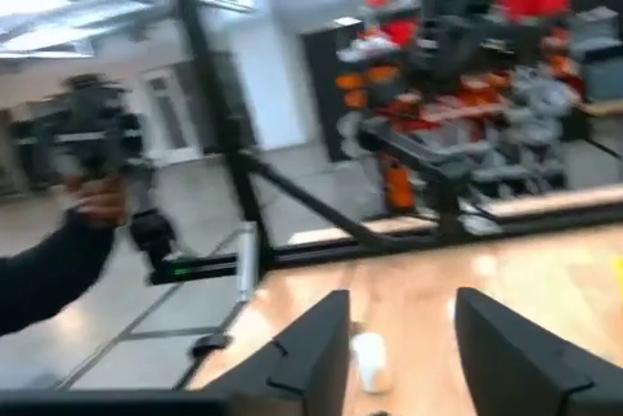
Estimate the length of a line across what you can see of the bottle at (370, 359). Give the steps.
Real span ≈ 6.5 cm
Opposite edges: (365, 334), (377, 392)
Span in the image = √((377 − 365)² + (392 − 334)²) = 59 px
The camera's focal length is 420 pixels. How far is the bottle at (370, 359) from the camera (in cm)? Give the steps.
Depth = focal length × real span ÷ span in the image = 420 × 6.5 ÷ 59 = 46.3 cm
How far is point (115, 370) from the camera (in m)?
2.158
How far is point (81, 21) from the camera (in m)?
4.115
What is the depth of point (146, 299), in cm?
291.2
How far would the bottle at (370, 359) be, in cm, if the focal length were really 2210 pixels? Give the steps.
Depth = focal length × real span ÷ span in the image = 2210 × 6.5 ÷ 59 = 243.5 cm
